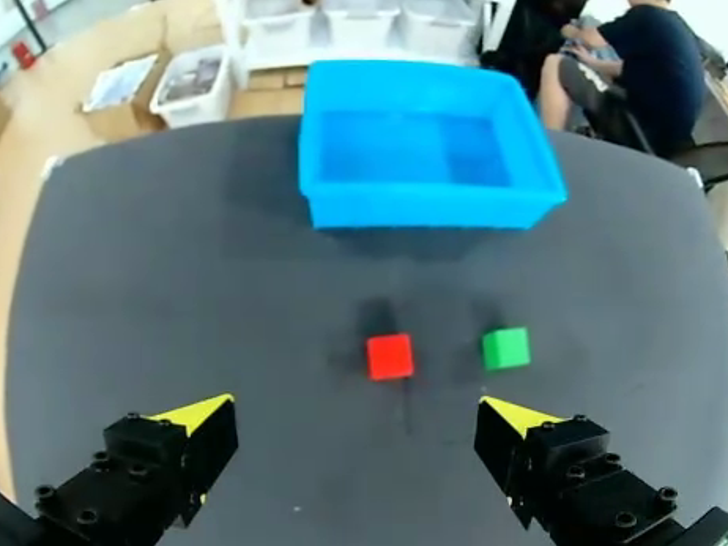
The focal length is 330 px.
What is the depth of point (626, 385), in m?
0.262
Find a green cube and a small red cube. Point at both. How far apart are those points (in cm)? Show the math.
Green cube: at (505, 346), depth ≈ 24.4 cm
Small red cube: at (390, 354), depth ≈ 23.9 cm
Gap in the image plane ≈ 9.4 cm
Depth gap = 24.4 - 23.9 = 0.5 cm
Straight-line distance = √(gap in the image plane² + depth gap²) = √(9.4² + 0.5²) = 9.4 cm
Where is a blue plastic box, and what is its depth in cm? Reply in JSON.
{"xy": [410, 144], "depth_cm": 33.3}
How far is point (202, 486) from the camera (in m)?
0.075
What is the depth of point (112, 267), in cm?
27.3
